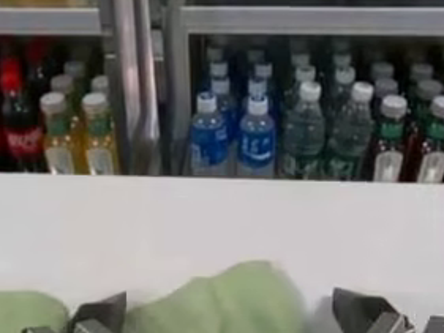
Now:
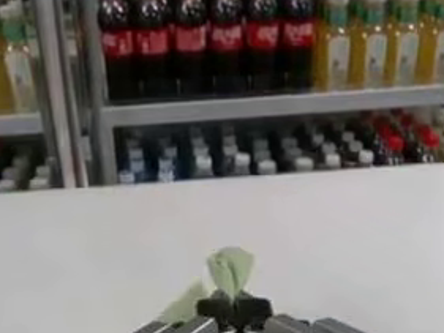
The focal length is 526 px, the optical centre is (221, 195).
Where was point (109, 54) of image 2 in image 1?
out of view
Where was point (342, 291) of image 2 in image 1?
out of view
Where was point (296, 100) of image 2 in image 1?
out of view
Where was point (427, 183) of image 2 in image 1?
out of view
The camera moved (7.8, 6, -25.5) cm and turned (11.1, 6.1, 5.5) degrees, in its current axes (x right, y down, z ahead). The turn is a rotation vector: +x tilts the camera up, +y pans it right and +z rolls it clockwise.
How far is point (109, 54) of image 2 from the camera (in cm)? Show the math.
Same point in image 1: out of view, so can't triangulate
Depth ≈ 99.6 cm
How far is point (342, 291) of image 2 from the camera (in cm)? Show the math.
Same point in image 1: out of view, so can't triangulate
Depth ≈ 36.8 cm
